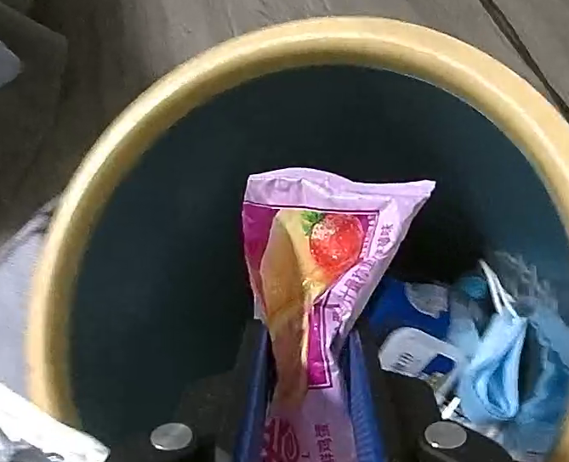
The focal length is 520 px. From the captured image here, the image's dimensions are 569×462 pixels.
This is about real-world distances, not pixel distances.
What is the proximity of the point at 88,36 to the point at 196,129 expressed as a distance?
63.2 cm

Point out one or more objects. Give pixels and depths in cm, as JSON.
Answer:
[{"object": "pink Swiss roll wrapper", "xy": [315, 278], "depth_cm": 12.4}]

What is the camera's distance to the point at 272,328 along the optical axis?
0.121 metres

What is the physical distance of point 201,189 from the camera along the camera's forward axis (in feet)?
0.932

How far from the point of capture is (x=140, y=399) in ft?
0.886

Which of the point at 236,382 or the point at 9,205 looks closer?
the point at 236,382

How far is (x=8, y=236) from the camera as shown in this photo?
27.20 inches

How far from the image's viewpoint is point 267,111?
25.7 cm

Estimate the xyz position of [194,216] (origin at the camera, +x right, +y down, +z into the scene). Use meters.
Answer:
(-0.051, -0.008, 0.293)

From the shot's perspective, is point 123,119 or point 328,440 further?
point 123,119

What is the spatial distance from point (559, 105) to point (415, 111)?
28.0cm

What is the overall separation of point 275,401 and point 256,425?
27mm

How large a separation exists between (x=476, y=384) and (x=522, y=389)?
0.033 meters

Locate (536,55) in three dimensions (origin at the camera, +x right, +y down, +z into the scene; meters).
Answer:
(0.244, -0.170, 0.447)

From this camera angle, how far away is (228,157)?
0.277 meters

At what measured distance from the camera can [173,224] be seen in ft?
0.940

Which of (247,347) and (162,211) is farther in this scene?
(162,211)

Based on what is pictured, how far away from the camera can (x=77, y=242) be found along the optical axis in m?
0.249
